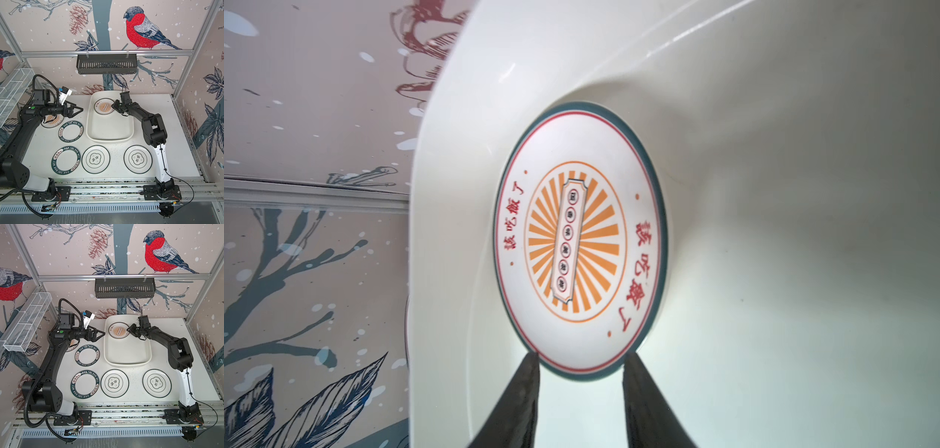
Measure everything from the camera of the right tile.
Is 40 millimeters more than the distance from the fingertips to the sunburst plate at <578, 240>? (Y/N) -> N
